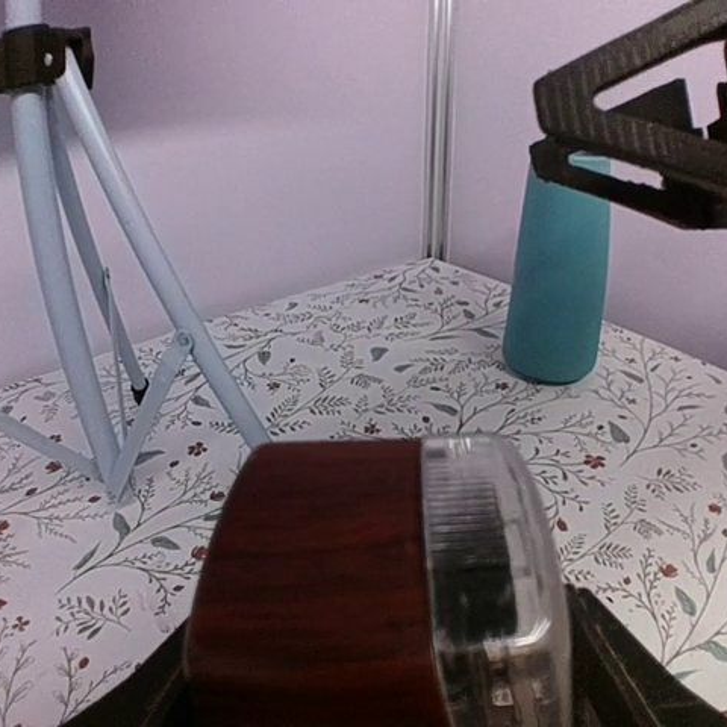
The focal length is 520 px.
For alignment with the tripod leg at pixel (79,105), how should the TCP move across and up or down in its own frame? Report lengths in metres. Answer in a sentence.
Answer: In the gripper's own frame, pointing the fingers straight at the tripod leg at pixel (79,105) calls for a shift of 0.147 metres to the left and 0.111 metres up.
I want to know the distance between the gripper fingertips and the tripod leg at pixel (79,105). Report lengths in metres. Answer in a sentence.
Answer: The fingertips are 0.241 metres from the tripod leg at pixel (79,105).
